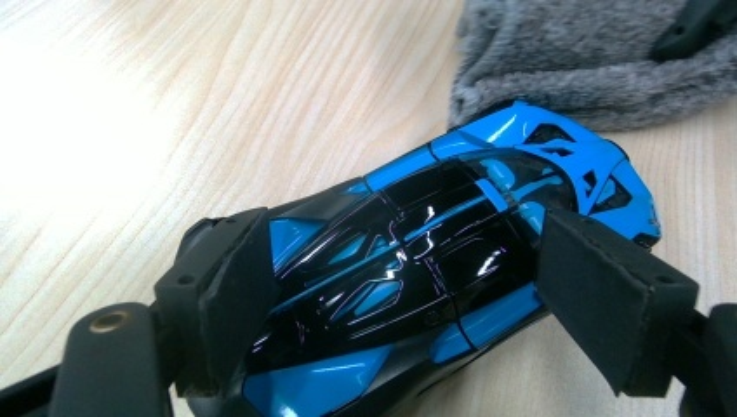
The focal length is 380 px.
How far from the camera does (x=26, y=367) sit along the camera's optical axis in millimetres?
121

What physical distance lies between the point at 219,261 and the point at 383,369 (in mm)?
42

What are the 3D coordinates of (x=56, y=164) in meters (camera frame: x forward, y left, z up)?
(0.162, 0.136, 0.019)

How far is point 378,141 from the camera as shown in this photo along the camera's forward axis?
0.16 m

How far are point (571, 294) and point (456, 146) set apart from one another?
0.06 m

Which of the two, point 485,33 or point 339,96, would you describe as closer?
point 485,33

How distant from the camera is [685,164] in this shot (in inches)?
5.91

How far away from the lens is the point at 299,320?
8.6 centimetres

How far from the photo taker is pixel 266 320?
86 mm

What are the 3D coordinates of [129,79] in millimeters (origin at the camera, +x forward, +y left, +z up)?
(188, 120, 65)

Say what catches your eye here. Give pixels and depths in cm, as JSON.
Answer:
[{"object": "cloth", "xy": [590, 52], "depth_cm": 14.4}]

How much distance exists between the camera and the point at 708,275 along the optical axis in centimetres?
12.8

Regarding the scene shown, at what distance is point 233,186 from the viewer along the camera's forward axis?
15.3 centimetres

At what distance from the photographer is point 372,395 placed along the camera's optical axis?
0.263 feet

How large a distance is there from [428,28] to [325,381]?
0.18 meters

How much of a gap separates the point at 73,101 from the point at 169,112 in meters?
0.05

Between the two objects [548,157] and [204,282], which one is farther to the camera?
[548,157]

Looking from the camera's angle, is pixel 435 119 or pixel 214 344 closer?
pixel 214 344
